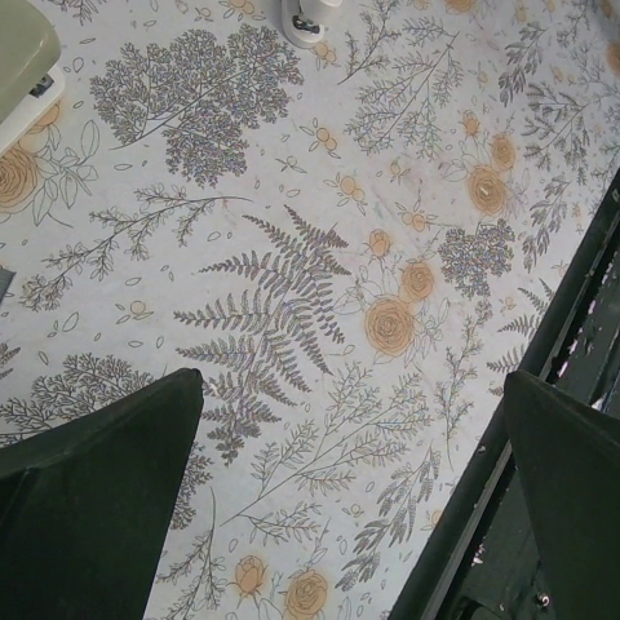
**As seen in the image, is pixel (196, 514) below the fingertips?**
Yes.

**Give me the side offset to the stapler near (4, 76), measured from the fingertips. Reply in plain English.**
14.2 cm to the left or so.

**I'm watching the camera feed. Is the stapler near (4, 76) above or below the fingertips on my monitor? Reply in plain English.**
The stapler near (4, 76) appears above the fingertips in the image.

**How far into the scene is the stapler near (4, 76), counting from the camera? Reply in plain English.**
I'd say 20.3 cm.

